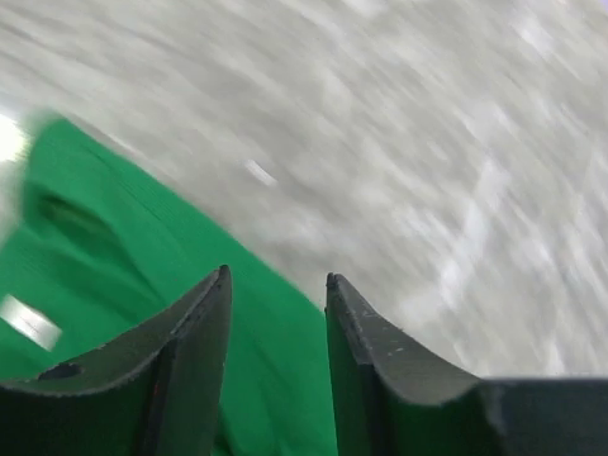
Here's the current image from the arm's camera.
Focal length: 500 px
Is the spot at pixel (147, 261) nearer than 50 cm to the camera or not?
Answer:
yes
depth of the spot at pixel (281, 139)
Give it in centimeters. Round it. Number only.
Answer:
26
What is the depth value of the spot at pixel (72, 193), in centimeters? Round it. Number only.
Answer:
22
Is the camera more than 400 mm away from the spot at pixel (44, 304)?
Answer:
no
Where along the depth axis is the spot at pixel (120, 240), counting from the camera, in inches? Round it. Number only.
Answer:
9
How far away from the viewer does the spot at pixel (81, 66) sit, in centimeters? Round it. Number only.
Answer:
22
